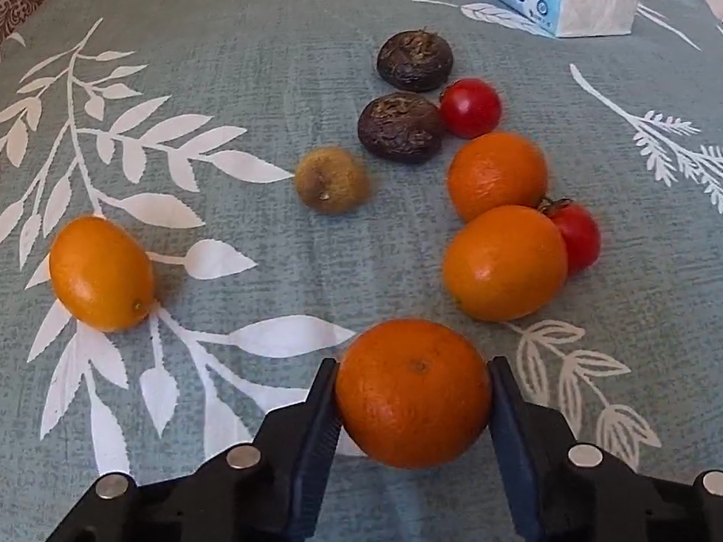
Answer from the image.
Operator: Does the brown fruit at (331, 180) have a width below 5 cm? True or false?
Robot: true
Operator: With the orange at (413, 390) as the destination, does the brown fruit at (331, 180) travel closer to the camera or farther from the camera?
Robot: closer
